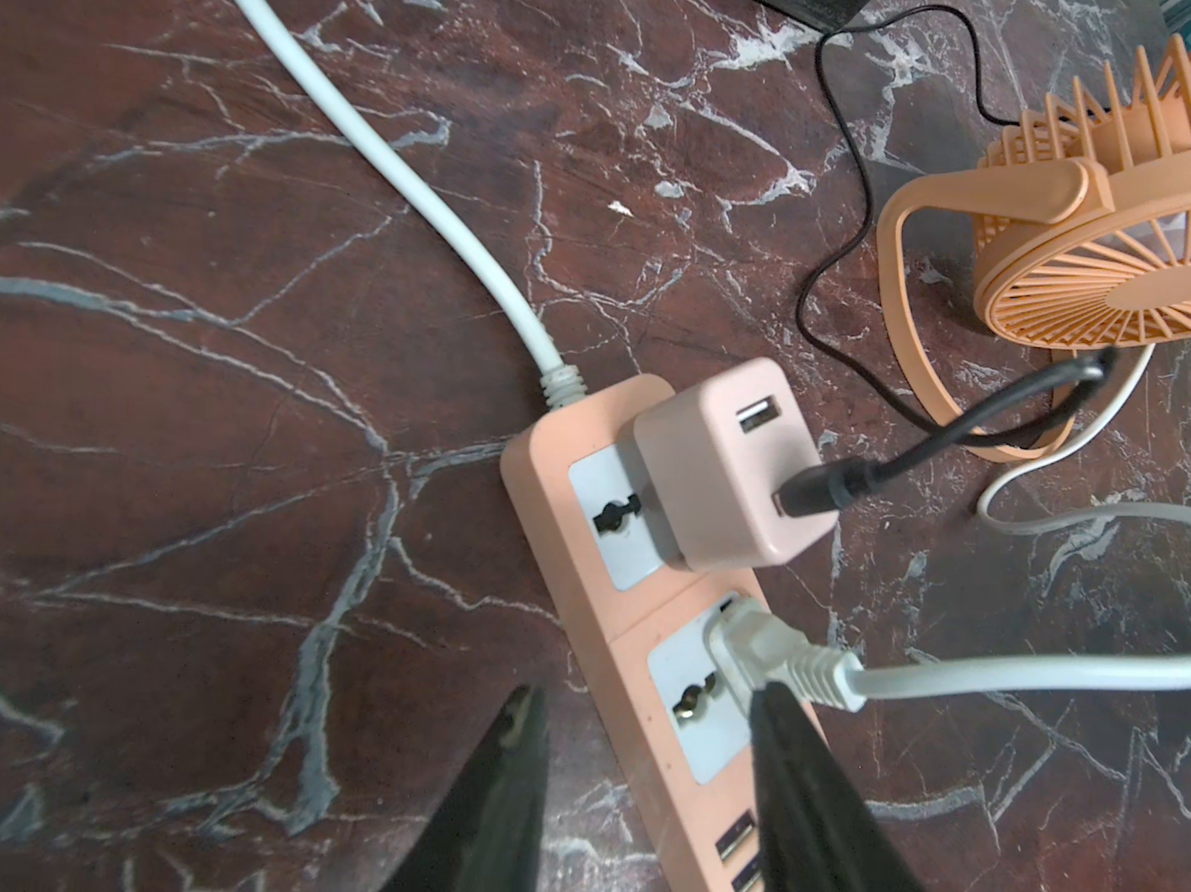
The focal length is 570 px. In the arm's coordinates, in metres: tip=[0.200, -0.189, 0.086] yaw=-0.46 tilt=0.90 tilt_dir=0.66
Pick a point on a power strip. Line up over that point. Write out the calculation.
Power strip: pixel (635, 606)
Where the gripper would land: (514, 656)
Error right in the picture ~ 0.022 m
Error up in the picture ~ 0.013 m
Picture right, in the arm's axes = (cos(yaw), sin(yaw)) = (cos(-0.46), sin(-0.46)) = (0.896, -0.444)
Picture up, in the arm's axes = (-sin(yaw), cos(yaw)) = (0.444, 0.896)
Move = error right * picture right + error up * picture up = 0.022 * (0.896, -0.444) + 0.013 * (0.444, 0.896) = (0.025, 0.002) m
New position = tip + move = (0.200, -0.189) + (0.025, 0.002) = (0.225, -0.187) m
Distance to move = sqrt(0.025**2 + 0.002**2) = 0.025 m
Lined up to begin with (within 0.02 m)? 0.025 >= 0.02, so no
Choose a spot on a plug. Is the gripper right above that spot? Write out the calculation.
Plug: pixel (725, 441)
Where the gripper would land: (514, 656)
Error right in the picture ~ 0.019 m
Error up in the picture ~ 0.045 m
Picture right, in the arm's axes = (cos(yaw), sin(yaw)) = (cos(-0.46), sin(-0.46)) = (0.896, -0.444)
Picture up, in the arm's axes = (-sin(yaw), cos(yaw)) = (0.444, 0.896)
Move = error right * picture right + error up * picture up = 0.019 * (0.896, -0.444) + 0.045 * (0.444, 0.896) = (0.037, 0.032) m
New position = tip + move = (0.200, -0.189) + (0.037, 0.032) = (0.237, -0.157) m
Distance to move = sqrt(0.037**2 + 0.032**2) = 0.049 m
Lined up (within 0.02 m)? 0.049 >= 0.02, so no
